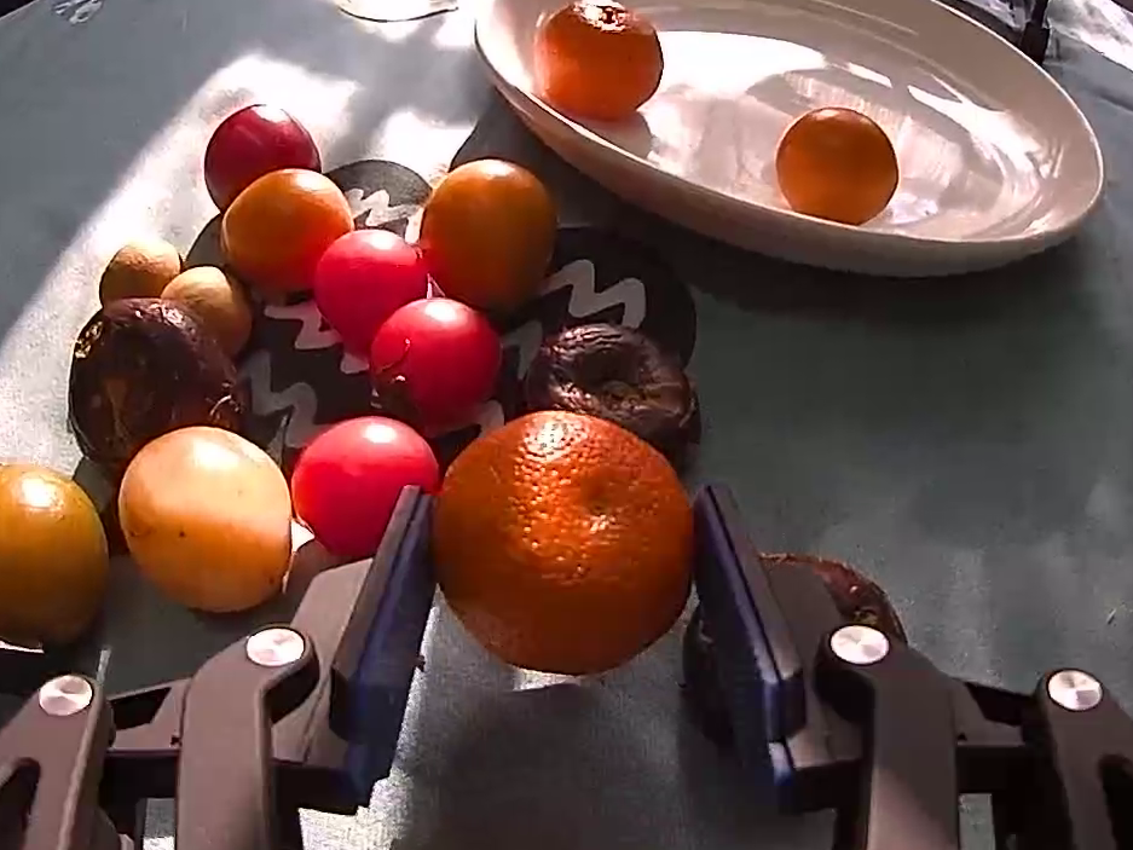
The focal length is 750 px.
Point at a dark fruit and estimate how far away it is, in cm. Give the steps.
Position in the image: (611, 371)
Edges: (535, 355), (698, 407)
Size in pixels = √((698 − 535)² + (407 − 355)²) = 171 px
Physical size ≈ 3.8 cm
Depth = focal length × physical size / size in pixels = 750 × 3.8 / 171 = 16.7 cm
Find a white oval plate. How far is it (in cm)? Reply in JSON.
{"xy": [764, 39], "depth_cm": 33.4}
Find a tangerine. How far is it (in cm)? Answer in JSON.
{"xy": [564, 524], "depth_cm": 10.6}
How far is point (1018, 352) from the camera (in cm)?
19.5
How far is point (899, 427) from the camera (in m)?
0.177
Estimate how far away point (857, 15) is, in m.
0.342
